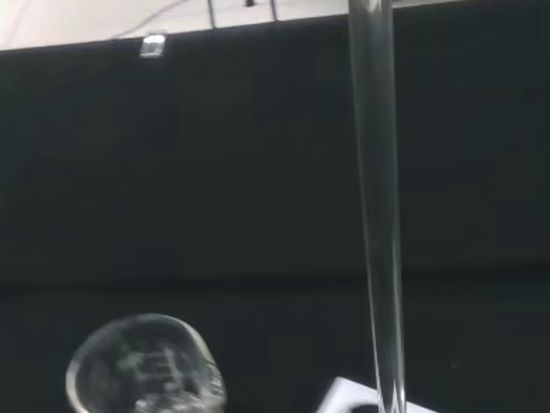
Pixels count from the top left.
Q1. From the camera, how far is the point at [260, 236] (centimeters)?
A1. 61.3 cm

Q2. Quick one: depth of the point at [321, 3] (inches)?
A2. 91.5 in

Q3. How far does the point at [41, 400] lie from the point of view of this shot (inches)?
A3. 20.7 in

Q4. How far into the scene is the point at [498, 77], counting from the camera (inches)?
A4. 28.4 in

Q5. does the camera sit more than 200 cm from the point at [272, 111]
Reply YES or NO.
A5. NO

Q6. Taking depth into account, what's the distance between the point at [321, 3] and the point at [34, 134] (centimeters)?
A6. 167.6 cm

